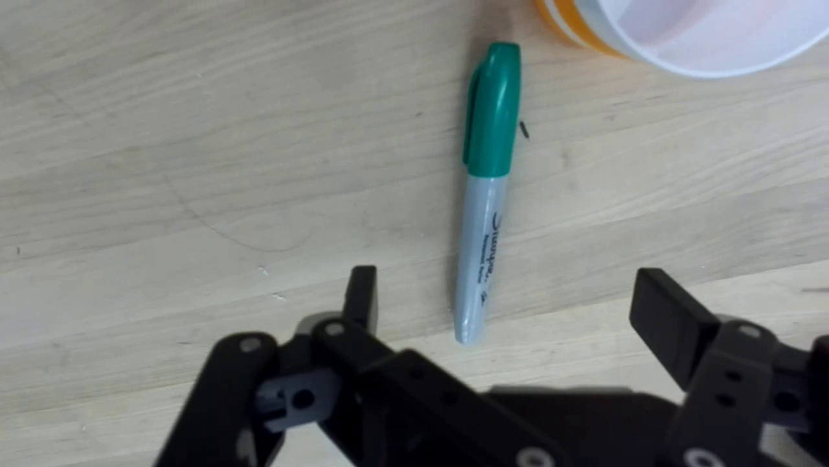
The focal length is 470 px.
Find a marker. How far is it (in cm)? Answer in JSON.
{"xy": [496, 76], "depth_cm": 18.2}
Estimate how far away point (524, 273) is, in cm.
23.2
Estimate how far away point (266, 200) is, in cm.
22.0
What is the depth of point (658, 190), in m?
0.215
